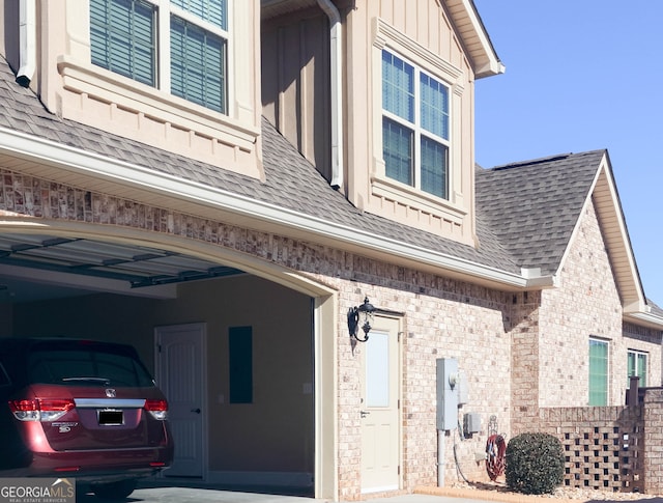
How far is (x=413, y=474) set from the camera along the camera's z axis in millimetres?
14461

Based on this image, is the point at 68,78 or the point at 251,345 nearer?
the point at 68,78

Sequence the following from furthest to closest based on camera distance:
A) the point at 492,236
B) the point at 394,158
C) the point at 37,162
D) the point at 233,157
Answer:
1. the point at 492,236
2. the point at 394,158
3. the point at 233,157
4. the point at 37,162

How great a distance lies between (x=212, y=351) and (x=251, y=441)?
1617 millimetres

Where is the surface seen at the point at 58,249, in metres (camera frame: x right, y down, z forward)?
(-3.52, -0.03, 12.70)

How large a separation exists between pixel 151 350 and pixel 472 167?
628cm

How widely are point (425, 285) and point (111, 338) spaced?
5793mm

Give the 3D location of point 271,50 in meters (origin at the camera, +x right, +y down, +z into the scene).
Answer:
(-0.88, -2.96, 14.46)

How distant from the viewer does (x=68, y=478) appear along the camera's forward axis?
9.92 m

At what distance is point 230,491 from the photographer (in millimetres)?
13398

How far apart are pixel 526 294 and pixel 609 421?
286cm

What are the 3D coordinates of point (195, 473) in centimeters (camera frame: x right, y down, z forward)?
(-218, 355, 1573)

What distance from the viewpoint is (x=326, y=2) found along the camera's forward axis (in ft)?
44.7

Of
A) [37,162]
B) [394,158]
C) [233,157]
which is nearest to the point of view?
[37,162]

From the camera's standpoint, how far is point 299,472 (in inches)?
573

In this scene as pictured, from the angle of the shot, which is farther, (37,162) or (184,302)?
(184,302)

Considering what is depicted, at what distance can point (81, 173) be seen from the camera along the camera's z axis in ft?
29.1

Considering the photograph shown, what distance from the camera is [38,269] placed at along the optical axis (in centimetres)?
1427

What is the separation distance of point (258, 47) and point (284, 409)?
5.57 meters

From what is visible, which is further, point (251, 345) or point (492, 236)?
point (492, 236)

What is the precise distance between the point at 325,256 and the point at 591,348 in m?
9.23

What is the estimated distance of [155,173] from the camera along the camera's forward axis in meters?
9.47

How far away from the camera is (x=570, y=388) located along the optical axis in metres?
18.6
